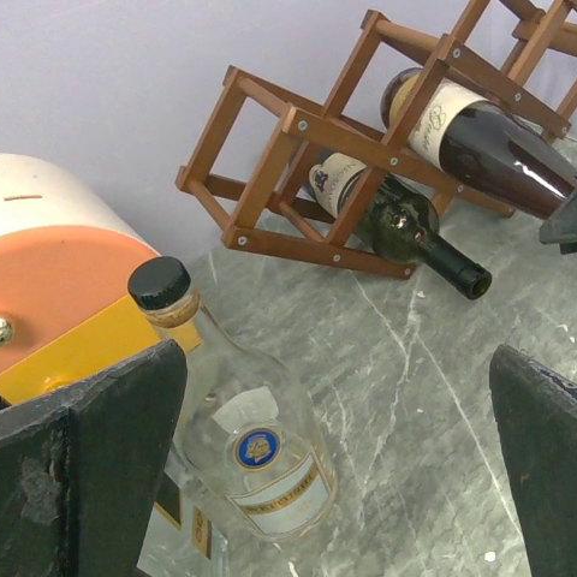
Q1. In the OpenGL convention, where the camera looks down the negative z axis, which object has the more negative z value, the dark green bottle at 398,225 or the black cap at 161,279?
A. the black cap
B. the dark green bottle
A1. B.

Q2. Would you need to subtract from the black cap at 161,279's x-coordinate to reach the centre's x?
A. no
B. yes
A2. A.

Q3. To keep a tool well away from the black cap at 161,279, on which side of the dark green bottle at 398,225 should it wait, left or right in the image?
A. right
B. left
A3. A.

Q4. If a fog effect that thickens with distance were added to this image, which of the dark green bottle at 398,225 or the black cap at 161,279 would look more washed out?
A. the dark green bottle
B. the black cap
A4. A.

